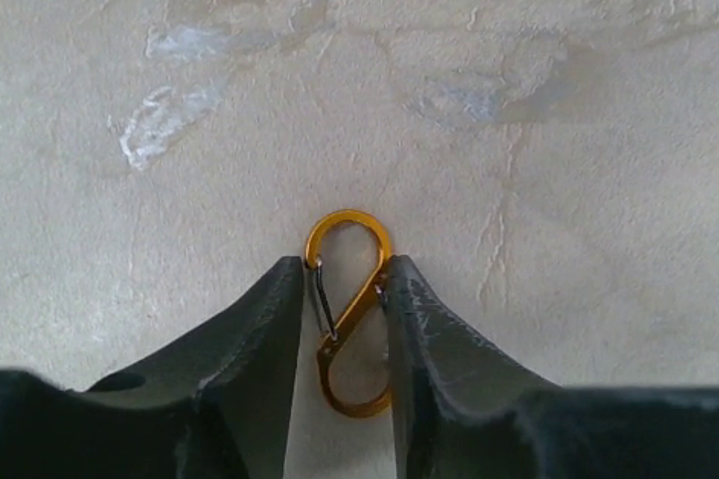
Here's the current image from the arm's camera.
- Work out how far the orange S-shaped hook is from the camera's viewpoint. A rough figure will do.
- 15 cm
